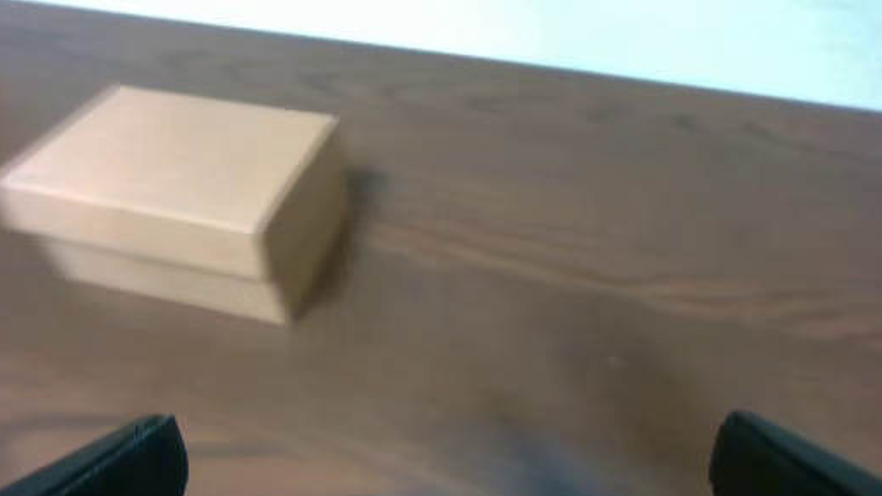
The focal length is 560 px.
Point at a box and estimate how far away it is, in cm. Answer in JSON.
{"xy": [177, 194], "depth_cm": 36.3}
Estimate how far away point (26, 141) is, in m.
0.576
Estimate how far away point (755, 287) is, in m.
0.445
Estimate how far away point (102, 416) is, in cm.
36.8
